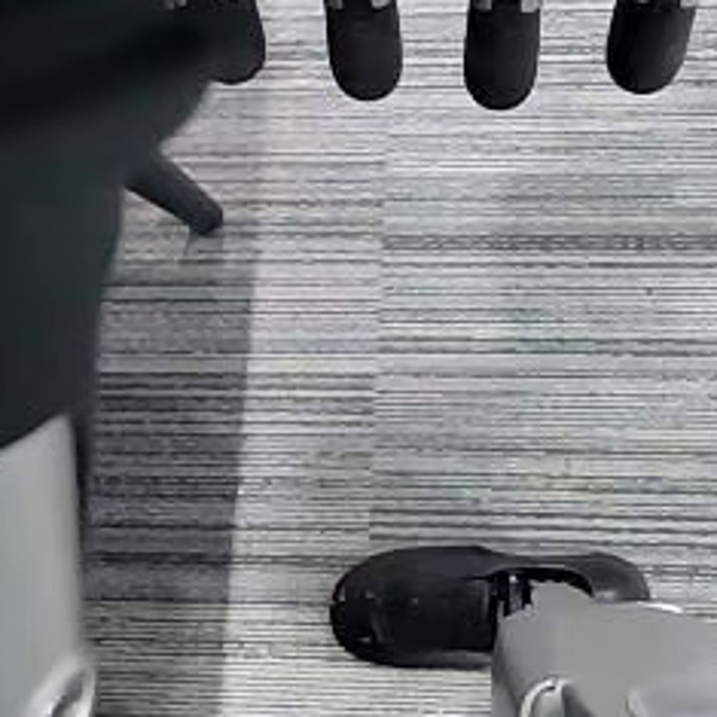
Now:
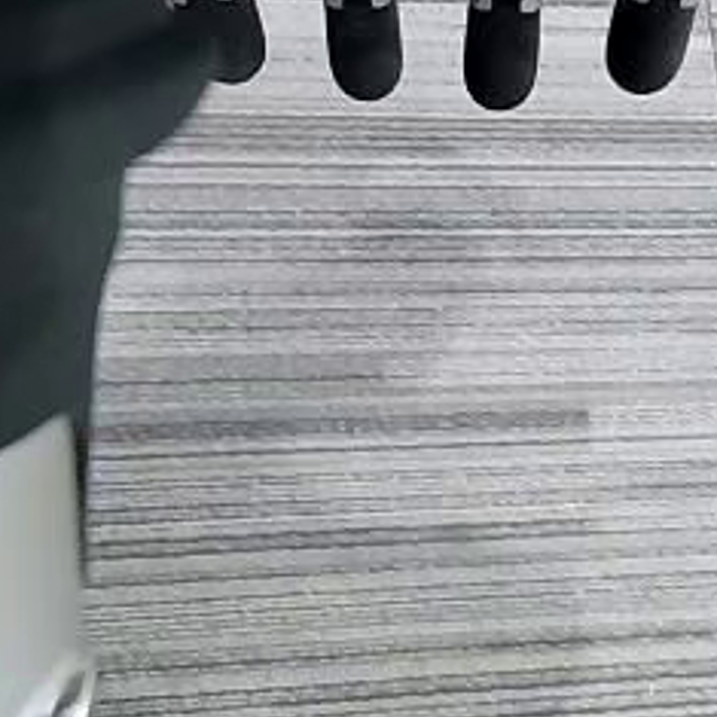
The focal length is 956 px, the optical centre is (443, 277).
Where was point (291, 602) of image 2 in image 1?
[587, 401]
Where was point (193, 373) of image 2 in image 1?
[492, 191]
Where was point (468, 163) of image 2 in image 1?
out of view
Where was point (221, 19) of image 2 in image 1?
on the gripper
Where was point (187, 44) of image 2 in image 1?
on the gripper
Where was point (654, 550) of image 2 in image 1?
out of view
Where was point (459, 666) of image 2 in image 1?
out of view
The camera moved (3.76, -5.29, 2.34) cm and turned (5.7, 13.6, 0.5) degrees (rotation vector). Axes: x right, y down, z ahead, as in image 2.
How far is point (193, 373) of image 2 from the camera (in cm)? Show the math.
Same point in image 1: (492, 191)
Lens distortion: small
Without the rotation = (492, 191) rotated by (-5.7, -13.6, -0.5) degrees = (263, 287)
Parallax in y = 287 − 373 = -86 px
Pixels from centre = 287 − 277 = 10 px
Depth = (focal length × move down − pixels from centre × move ahead) ÷ parallax = (956 × (-5.29) − 10 × 2.34) ÷ (-86) = (-5057.24 − 23.4) ÷ (-86) = -5080.64 ÷ (-86) = 59.1 cm
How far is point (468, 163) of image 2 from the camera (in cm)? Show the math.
Same point in image 1: out of view, so can't triangulate
Depth ≈ 66.0 cm
